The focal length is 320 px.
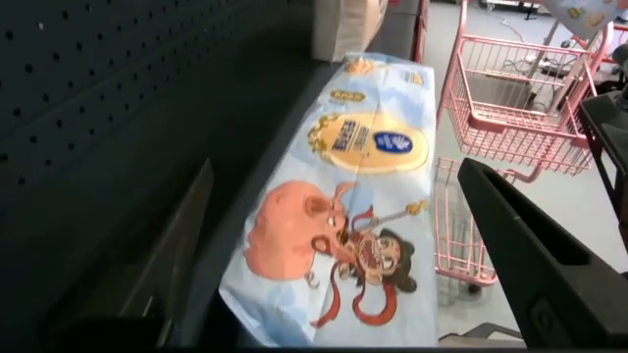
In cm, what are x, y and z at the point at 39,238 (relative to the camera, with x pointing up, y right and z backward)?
(-4.3, -19.5, -22.3)

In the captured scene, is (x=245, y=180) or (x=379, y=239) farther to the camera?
(x=245, y=180)

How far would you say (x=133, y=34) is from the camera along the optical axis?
31.2 cm

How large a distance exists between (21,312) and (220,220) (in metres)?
0.129

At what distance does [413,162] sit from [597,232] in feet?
5.328

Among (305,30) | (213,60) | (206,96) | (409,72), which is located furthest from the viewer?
(305,30)

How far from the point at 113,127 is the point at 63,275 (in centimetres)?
15.4

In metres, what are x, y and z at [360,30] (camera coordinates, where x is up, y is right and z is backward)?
(0.210, 0.065, -0.452)

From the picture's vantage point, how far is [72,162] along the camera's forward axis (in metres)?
0.274

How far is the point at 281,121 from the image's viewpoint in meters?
0.362

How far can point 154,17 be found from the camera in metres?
0.331

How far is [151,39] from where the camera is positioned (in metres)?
0.335

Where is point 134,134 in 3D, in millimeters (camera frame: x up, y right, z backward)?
(43, -178, -313)

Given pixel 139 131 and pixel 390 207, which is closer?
pixel 390 207

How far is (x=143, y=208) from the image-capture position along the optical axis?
0.256 metres

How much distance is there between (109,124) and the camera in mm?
304

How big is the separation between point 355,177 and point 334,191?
1.2 cm

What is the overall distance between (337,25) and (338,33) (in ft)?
0.035

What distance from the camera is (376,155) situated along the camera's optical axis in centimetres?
14.7

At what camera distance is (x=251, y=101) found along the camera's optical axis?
388mm

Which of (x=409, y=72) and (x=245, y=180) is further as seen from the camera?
(x=245, y=180)

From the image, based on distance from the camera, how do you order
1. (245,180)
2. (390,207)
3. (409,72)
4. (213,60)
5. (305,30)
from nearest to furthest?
(390,207) < (409,72) < (245,180) < (213,60) < (305,30)

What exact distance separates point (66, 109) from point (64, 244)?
114mm
